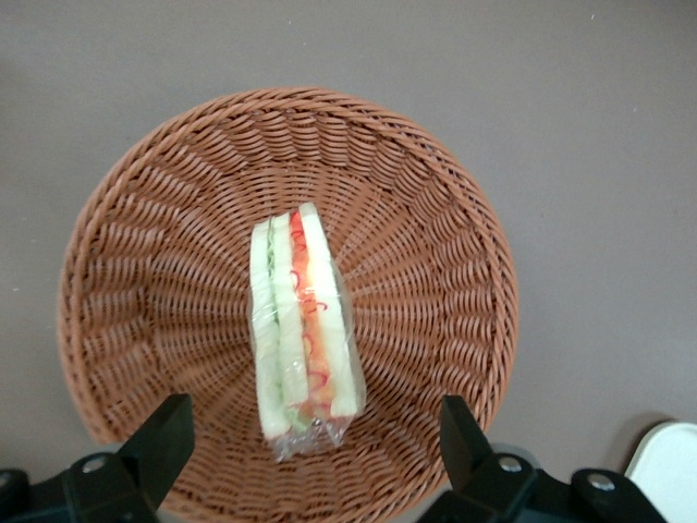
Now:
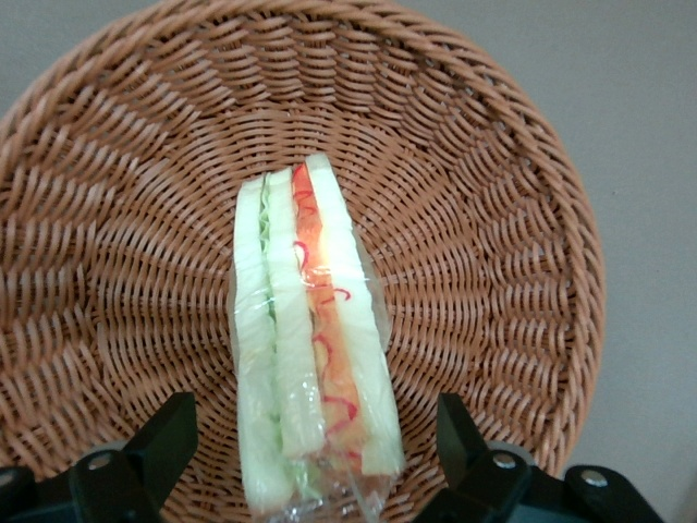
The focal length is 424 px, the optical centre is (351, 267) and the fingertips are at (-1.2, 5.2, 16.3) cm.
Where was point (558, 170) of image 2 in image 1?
[479, 211]
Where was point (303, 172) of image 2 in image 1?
[297, 217]
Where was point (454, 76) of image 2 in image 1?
[402, 146]
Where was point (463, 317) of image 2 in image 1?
[422, 316]
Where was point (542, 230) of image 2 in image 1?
[473, 252]
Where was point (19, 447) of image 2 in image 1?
[110, 414]
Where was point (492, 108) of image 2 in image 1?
[430, 168]
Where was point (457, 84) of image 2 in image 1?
[405, 150]
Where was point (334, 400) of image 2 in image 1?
[314, 373]
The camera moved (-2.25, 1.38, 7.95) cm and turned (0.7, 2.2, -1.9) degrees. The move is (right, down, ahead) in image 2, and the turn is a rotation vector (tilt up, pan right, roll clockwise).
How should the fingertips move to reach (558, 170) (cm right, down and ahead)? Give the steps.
Same point in image 1: (479, 211)
Lens distortion: small
Corrected for the turn = (479, 211) rotated by (-0.7, -2.2, 1.9) degrees = (463, 221)
Disparity in x = 463 - 558 = -95 px
Pixels from centre = 463 - 351 = 112 px
Depth = (focal length * move right - pixels from centre * move ahead) / disparity = (424 * (-2.25) - 112 * 7.95) / (-95) = (-954 - 890.4) / (-95) = -1844.4 / (-95) = 19.4 cm
Right of the camera = (x - centre x) * depth / focal length = (558 - 351) * 19.4 / 424 = 9.5 cm
Down from the camera = (y - centre y) * depth / focal length = (170 - 267) * 19.4 / 424 = -4.4 cm
Offset = (right, down, depth) - fingertips = (9.5, -4.4, 19.4) - (-1.2, 5.2, 16.3) = (10.7, -9.6, 3.1) cm
Between the fingers? no
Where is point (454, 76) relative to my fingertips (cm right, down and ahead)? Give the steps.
Same point in image 1: (402, 146)
Lens distortion: small
Corrected for the turn = (402, 146) rotated by (-0.7, -2.2, 1.9) degrees = (389, 154)
Disparity in y = 154 - 76 = 78 px
Pixels from centre = 154 - 267 = -113 px
Depth = (focal length * move down - pixels from centre * move ahead) / disparity = (424 * 1.38 - (-113) * 7.95) / 78 = (585.12 - (-898.35)) / 78 = 1483.47 / 78 = 19.0 cm
Right of the camera = (x - centre x) * depth / focal length = (454 - 351) * 19.0 / 424 = 4.6 cm
Down from the camera = (y - centre y) * depth / focal length = (76 - 267) * 19.0 / 424 = -8.6 cm
Offset = (right, down, depth) - fingertips = (4.6, -8.6, 19.0) - (-1.2, 5.2, 16.3) = (5.8, -13.8, 2.7) cm
Between the fingers? no
